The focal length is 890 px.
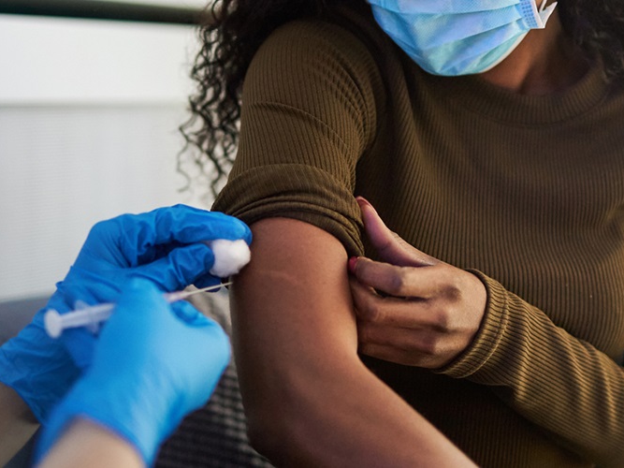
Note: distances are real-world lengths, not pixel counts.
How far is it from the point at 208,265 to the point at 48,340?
0.60 feet

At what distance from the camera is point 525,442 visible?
3.61 feet

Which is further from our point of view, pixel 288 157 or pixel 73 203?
pixel 73 203

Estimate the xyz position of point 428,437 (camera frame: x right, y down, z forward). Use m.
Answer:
(0.11, 0.19, 0.81)

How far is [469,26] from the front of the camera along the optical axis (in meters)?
0.99

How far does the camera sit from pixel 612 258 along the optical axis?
111 centimetres

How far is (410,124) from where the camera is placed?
3.45 feet

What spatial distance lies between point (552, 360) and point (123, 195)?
1071 millimetres

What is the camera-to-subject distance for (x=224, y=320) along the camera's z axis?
56.6 inches

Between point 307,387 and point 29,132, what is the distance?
101 centimetres

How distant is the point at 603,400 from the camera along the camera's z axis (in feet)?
3.52

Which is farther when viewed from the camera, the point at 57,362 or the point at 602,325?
the point at 602,325

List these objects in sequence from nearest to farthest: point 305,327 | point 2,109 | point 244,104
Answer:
point 305,327 → point 244,104 → point 2,109

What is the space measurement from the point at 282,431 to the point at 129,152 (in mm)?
1109

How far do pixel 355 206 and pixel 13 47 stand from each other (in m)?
0.86

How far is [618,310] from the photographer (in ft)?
3.64

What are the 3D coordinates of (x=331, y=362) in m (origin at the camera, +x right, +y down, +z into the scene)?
(0.02, 0.12, 0.82)

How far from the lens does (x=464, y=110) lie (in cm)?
111

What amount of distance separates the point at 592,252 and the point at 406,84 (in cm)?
31

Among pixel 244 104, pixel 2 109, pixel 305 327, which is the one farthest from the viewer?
pixel 2 109

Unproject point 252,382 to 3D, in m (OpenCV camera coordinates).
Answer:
(-0.06, 0.14, 0.84)

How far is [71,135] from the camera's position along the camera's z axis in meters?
1.69

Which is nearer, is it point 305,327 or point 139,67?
point 305,327
